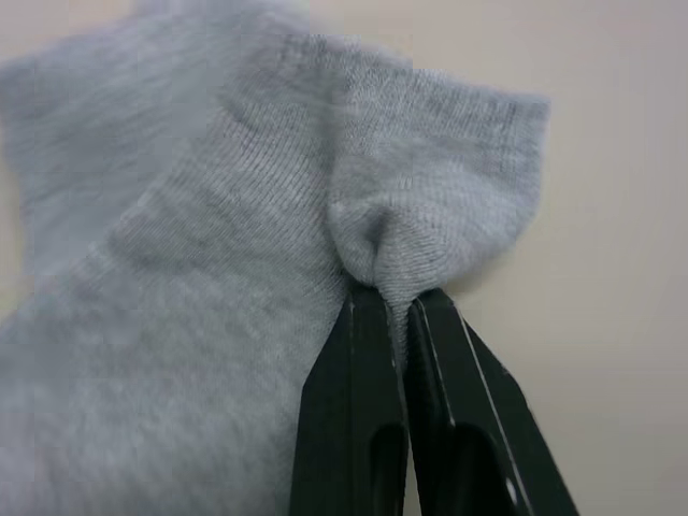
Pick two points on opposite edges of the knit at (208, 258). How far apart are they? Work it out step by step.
Actual size ≈ 10.2 cm
Endpoints: (27, 258), (489, 258)
Apparent size = 489 - 27 = 462 px
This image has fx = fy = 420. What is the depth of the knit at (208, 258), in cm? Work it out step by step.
Distance from the camera = focal length × actual size / apparent size = 420 × 10.2 / 462 = 9.3 cm
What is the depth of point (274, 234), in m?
0.089
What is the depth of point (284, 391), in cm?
8.0
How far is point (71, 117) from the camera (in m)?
0.103
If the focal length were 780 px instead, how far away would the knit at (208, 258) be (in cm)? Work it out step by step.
Distance from the camera = focal length × actual size / apparent size = 780 × 10.2 / 462 = 17.2 cm
